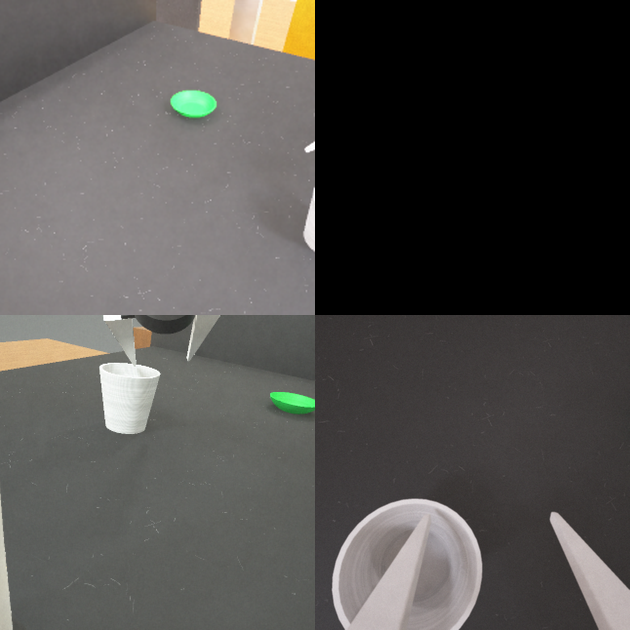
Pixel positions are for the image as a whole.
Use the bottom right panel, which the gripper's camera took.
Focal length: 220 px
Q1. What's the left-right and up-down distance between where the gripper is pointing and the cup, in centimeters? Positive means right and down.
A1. (-4.1, 8.6)

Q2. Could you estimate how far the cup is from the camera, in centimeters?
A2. 20.0

